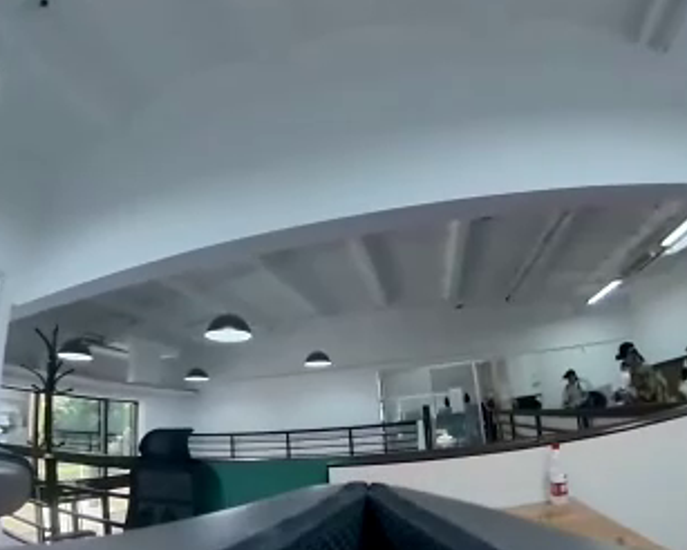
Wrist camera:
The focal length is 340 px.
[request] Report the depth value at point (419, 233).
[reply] 444.1cm
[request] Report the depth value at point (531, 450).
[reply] 104.2cm
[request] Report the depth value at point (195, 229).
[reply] 195.1cm
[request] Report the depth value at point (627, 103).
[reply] 163.4cm
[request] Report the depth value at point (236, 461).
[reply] 135.1cm
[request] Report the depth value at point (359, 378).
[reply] 614.9cm
